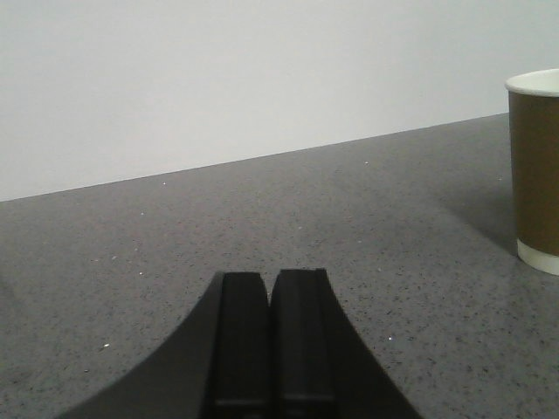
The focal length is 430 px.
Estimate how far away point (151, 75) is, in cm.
62.7
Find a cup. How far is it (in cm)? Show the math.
Location: (534, 167)
Opposite edges: (531, 72), (531, 265)
Size in pixels = 265 - 72 = 193 px
Physical size ≈ 14.1 cm
Distance = focal length · physical size / size in pixels = 430 · 14.1 / 193 = 31.4 cm
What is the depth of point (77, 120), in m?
0.632
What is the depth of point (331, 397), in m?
0.071
